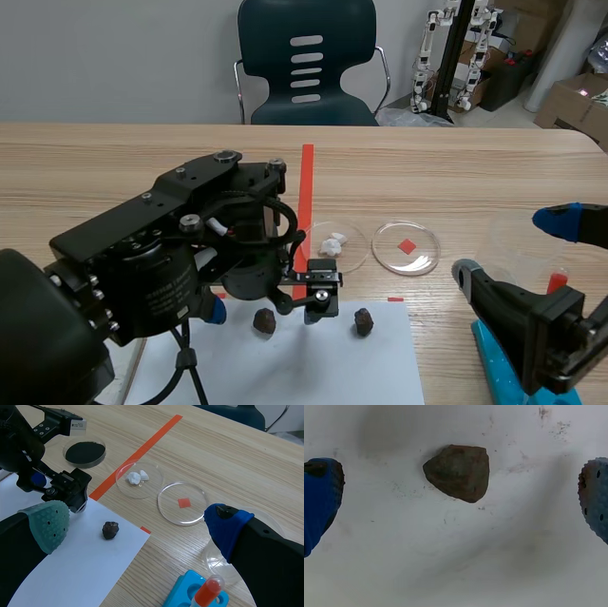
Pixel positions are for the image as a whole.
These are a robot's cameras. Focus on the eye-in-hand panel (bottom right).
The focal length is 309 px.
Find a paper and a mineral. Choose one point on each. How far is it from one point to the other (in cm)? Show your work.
Paper: pixel (434, 591), depth ≈ 17.0 cm
Mineral: pixel (456, 472), depth ≈ 11.2 cm
Gap across the image ≈ 6.7 cm
Depth gap = 17.0 - 11.2 = 5.8 cm
Total distance = √(gap across the image² + depth gap²) = √(6.7² + 5.8²) = 8.9 cm
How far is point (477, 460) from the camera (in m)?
0.115
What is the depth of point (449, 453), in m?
0.115
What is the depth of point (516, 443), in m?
0.123
